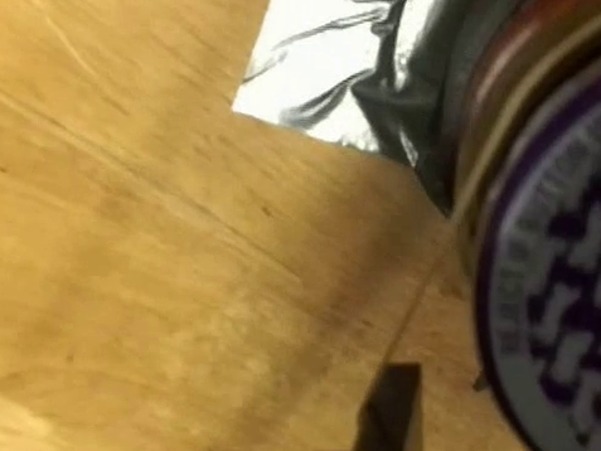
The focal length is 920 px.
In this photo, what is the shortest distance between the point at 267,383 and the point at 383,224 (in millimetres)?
59

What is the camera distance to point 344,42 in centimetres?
23.4

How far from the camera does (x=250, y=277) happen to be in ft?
0.855

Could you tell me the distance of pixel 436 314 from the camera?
10.07 inches

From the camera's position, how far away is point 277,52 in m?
0.238

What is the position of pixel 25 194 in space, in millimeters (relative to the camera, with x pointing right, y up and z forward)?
(-69, 8, 262)

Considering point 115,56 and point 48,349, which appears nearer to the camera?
point 115,56

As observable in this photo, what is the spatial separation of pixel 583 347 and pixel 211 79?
15.5 cm

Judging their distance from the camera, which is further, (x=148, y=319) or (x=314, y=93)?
(x=148, y=319)

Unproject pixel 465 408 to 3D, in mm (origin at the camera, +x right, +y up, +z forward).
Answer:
(48, -53, 264)

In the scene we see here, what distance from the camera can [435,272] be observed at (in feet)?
0.826

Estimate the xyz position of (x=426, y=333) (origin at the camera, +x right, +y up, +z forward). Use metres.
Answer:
(0.035, -0.030, 0.258)

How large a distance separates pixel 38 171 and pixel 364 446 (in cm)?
15.6

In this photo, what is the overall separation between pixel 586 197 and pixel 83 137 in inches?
6.91

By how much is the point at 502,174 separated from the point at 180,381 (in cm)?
18.1

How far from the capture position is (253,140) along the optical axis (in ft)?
0.812

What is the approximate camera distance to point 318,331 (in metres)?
0.263

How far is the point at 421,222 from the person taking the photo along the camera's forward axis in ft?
0.811

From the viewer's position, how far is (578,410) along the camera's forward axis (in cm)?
11.1

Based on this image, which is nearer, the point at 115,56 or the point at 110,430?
the point at 115,56

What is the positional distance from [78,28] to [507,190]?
0.544 feet
